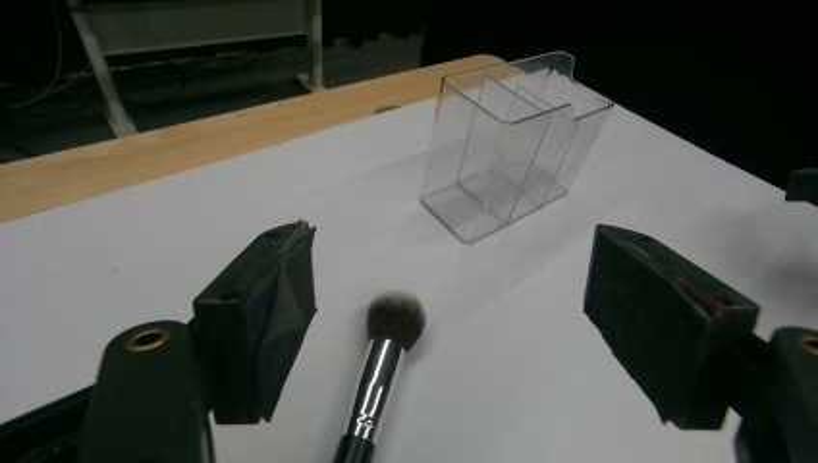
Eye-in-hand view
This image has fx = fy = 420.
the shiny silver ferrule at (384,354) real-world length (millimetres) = 48
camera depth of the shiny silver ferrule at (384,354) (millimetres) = 217
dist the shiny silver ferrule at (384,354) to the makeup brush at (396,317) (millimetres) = 21
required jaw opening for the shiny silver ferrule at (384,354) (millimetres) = 16
